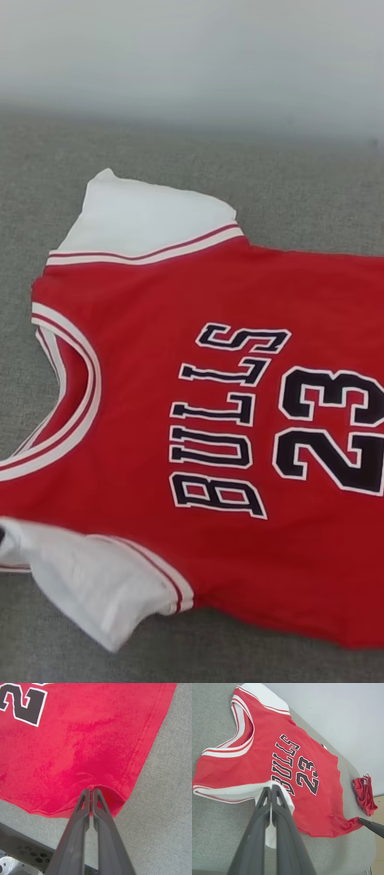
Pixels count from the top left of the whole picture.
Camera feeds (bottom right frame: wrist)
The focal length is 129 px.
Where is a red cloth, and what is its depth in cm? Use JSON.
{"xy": [364, 795], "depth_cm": 49.1}
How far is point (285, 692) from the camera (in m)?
0.52
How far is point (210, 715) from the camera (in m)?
0.22
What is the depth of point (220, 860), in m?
0.19
